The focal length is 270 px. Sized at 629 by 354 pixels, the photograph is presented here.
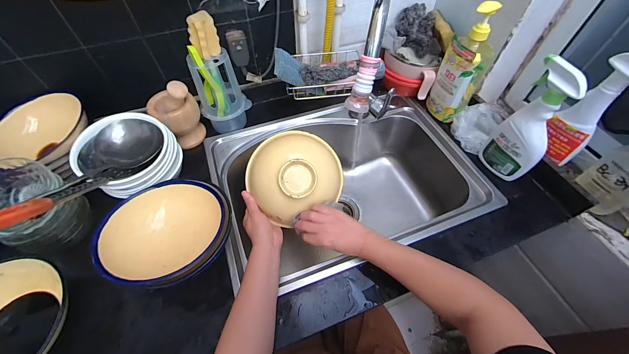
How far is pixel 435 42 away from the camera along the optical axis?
74.4 centimetres

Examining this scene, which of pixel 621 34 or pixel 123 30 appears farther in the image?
pixel 621 34

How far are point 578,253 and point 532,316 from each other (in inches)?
11.61

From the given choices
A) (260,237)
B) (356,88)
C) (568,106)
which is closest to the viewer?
(356,88)

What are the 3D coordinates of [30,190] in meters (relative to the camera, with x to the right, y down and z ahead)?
(-0.509, 0.025, 0.482)

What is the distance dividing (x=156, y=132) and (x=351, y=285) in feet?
1.561

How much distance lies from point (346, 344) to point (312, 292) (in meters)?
0.216

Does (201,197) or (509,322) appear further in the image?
(201,197)

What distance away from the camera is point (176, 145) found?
0.562m

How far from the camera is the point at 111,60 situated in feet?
1.854

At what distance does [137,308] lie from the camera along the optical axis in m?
0.464

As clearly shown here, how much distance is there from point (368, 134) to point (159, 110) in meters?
0.538

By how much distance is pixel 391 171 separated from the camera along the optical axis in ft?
2.683

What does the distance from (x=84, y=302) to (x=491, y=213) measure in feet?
2.580

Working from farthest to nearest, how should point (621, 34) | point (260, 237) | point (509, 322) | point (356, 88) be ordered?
point (621, 34) → point (260, 237) → point (356, 88) → point (509, 322)

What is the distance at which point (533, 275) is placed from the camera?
70.7 centimetres

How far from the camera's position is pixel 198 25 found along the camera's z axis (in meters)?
0.517

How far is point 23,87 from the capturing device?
1.784ft

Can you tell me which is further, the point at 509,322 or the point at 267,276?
the point at 267,276

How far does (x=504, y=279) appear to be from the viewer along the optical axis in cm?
82.8

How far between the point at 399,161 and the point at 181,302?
66.2 centimetres

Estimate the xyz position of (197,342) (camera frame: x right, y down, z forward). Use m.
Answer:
(-0.190, 0.267, 0.436)

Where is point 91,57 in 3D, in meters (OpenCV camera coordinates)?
(-0.449, -0.240, 0.542)
